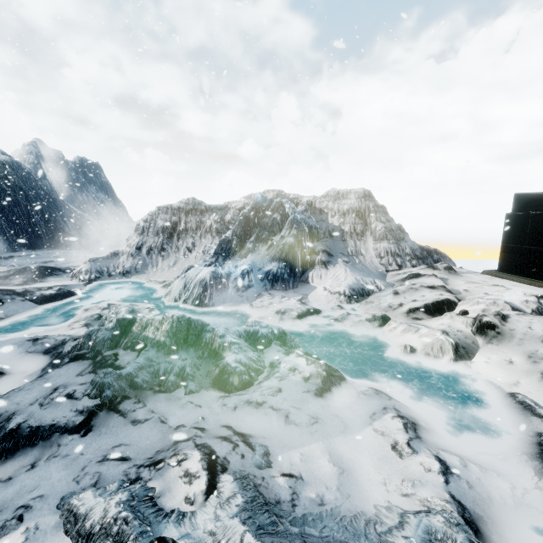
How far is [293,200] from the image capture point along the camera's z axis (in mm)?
21078

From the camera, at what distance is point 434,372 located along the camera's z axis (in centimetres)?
660

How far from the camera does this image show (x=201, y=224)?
19.7 meters

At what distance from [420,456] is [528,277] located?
11462 mm

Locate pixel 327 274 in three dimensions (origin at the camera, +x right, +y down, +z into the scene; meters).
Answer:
(2.89, 0.15, 13.93)

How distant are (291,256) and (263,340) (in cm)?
803

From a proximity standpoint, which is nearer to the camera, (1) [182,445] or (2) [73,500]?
(2) [73,500]

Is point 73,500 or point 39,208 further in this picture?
point 39,208

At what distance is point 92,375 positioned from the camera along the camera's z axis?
527 cm

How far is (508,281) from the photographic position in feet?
38.0

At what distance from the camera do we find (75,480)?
341 centimetres

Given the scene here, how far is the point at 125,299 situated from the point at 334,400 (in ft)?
36.3

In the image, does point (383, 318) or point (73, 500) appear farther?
point (383, 318)

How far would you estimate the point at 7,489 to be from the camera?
11.0 feet

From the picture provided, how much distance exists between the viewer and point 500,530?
10.1 feet

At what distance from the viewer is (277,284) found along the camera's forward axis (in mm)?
13242

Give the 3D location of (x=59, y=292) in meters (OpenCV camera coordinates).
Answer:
(-9.45, 0.93, 12.12)

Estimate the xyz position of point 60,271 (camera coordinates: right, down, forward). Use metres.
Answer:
(-13.24, 0.03, 17.05)

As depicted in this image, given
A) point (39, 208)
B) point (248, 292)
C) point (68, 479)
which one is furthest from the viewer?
point (39, 208)

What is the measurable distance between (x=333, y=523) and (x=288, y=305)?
789cm

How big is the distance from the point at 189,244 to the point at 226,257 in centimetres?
457

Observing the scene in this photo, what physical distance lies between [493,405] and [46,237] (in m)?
39.6

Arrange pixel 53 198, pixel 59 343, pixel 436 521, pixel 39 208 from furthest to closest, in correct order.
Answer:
pixel 53 198 > pixel 39 208 > pixel 59 343 > pixel 436 521
